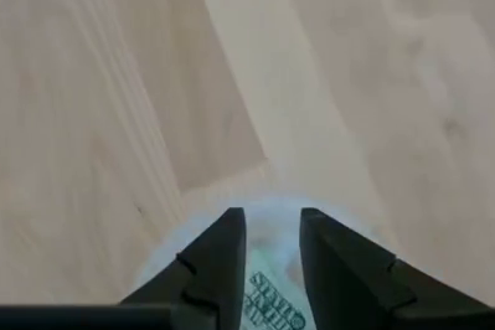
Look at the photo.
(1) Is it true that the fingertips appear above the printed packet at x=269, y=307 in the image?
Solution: yes
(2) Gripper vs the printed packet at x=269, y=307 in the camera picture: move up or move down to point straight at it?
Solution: down
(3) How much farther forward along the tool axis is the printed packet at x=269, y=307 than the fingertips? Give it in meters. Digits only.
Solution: 0.056
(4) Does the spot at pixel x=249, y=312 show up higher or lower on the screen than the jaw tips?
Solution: lower
